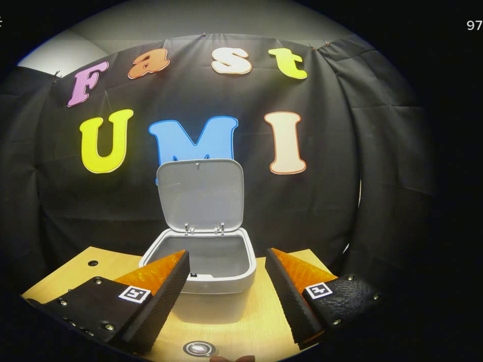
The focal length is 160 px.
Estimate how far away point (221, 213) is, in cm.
36.8
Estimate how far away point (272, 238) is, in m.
0.664
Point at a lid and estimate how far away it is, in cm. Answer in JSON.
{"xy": [200, 184], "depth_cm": 34.6}
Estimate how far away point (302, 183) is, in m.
0.643
